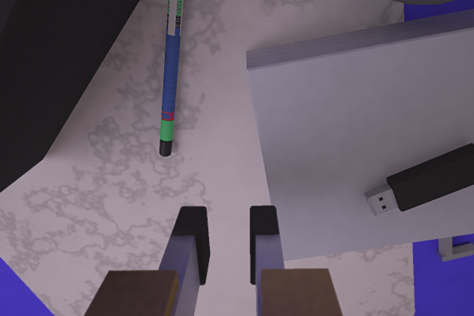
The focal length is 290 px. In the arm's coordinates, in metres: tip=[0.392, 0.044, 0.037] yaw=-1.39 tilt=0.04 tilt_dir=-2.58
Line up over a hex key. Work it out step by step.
Hex key: pixel (454, 250)
Going straight down, the gripper lands at: (235, 148)
Gap right in the image ≈ 0.162 m
Gap up in the image ≈ -0.085 m
Image right, in the arm's axes = (cos(yaw), sin(yaw)) = (cos(-1.39), sin(-1.39)) = (0.180, -0.984)
Image up, in the arm's axes = (-sin(yaw), cos(yaw)) = (0.984, 0.180)
Move = gap right · image right + gap up · image up = 0.162 · (0.180, -0.984) + (-0.085) · (0.984, 0.180) = (-0.054, -0.175) m
Target = tip + move = (0.392, 0.044) + (-0.054, -0.175) = (0.338, -0.131) m
Distance to move = √((-0.054)² + (-0.175)²) = 0.183 m
Lined up to begin with (within 0.02 m)? 0.183 ≥ 0.02, so no
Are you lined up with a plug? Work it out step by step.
Plug: pixel (430, 180)
Going straight down, the gripper lands at: (235, 148)
Gap right in the image ≈ 0.088 m
Gap up in the image ≈ 0.010 m (measured parallel to the ground, though from here the point appears below the landing spot)
Image right, in the arm's axes = (cos(yaw), sin(yaw)) = (cos(-1.39), sin(-1.39)) = (0.180, -0.984)
Image up, in the arm's axes = (-sin(yaw), cos(yaw)) = (0.984, 0.180)
Move = gap right · image right + gap up · image up = 0.088 · (0.180, -0.984) + 0.010 · (0.984, 0.180) = (0.026, -0.085) m
Target = tip + move = (0.392, 0.044) + (0.026, -0.085) = (0.418, -0.041) m
Distance to move = √(0.026² + (-0.085)²) = 0.089 m
Lined up (within 0.02 m)? 0.089 ≥ 0.02, so no
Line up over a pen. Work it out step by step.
Pen: pixel (171, 55)
Going straight down, the gripper lands at: (235, 148)
Gap right in the image ≈ -0.030 m
Gap up in the image ≈ 0.057 m
Image right, in the arm's axes = (cos(yaw), sin(yaw)) = (cos(-1.39), sin(-1.39)) = (0.180, -0.984)
Image up, in the arm's axes = (-sin(yaw), cos(yaw)) = (0.984, 0.180)
Move = gap right · image right + gap up · image up = -0.030 · (0.180, -0.984) + 0.057 · (0.984, 0.180) = (0.051, 0.040) m
Target = tip + move = (0.392, 0.044) + (0.051, 0.040) = (0.443, 0.084) m
Distance to move = √(0.051² + 0.040²) = 0.065 m
Lined up to begin with (within 0.02 m)? 0.065 ≥ 0.02, so no
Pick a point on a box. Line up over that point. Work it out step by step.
Box: pixel (382, 128)
Going straight down, the gripper lands at: (235, 148)
Gap right in the image ≈ 0.066 m
Gap up in the image ≈ 0.033 m
Image right, in the arm's axes = (cos(yaw), sin(yaw)) = (cos(-1.39), sin(-1.39)) = (0.180, -0.984)
Image up, in the arm's axes = (-sin(yaw), cos(yaw)) = (0.984, 0.180)
Move = gap right · image right + gap up · image up = 0.066 · (0.180, -0.984) + 0.033 · (0.984, 0.180) = (0.044, -0.059) m
Target = tip + move = (0.392, 0.044) + (0.044, -0.059) = (0.436, -0.015) m
Distance to move = √(0.044² + (-0.059)²) = 0.074 m
Lined up to begin with (within 0.02 m)? 0.074 ≥ 0.02, so no
